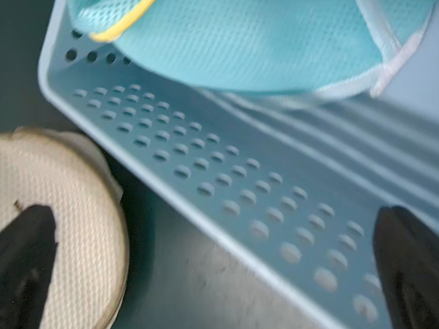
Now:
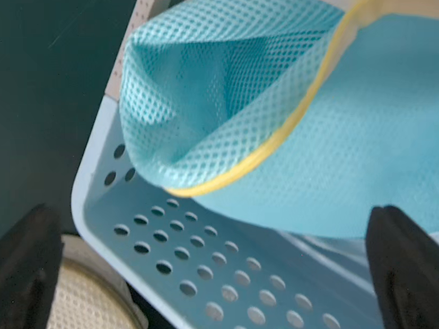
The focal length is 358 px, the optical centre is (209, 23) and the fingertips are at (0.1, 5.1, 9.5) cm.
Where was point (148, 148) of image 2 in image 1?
[81, 7]
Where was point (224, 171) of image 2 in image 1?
[132, 6]
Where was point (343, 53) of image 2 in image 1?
out of view
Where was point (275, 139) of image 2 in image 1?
out of view
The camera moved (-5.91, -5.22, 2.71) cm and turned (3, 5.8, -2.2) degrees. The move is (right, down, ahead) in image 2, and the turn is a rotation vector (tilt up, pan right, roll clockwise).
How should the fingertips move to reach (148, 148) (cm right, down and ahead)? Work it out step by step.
Match in image 1: (81, 7)
Lens distortion: small
Corrected for the turn = (81, 7) rotated by (-3, -5.8, 2.2) degrees = (39, 20)
Parallax in y = 20 - 148 = -128 px
Pixels from centre = 20 - 23 = -3 px
Depth = (focal length * move down - pixels from centre * move ahead) / parallax = (358 * (-5.22) - (-3) * 2.71) / (-128) = (-1868.76 - (-8.13)) / (-128) = -1860.63 / (-128) = 14.5 cm
Right of the camera ≈ -2.5 cm
Down from the camera ≈ 4.7 cm
Offset = (right, down, depth) - fingertips = (-2.5, 4.7, 14.5) - (0.1, 5.1, 9.5) = (-2.6, -0.4, 5.0) cm
Between the fingers? no
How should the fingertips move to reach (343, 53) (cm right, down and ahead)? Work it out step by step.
Match in image 1: out of view, so can't triangulate
Estimated depth ≈ 12.9 cm
Right of the camera = (x - centre x) * depth / focal length = (343 - 209) * 12.9 / 358 = 4.8 cm
Down from the camera = (y - centre y) * depth / focal length = (53 - 23) * 12.9 / 358 = 1.1 cm
Offset = (right, down, depth) - fingertips = (4.8, 1.1, 12.9) - (0.1, 5.1, 9.5) = (4.7, -4.0, 3.4) cm
Between the fingers? no
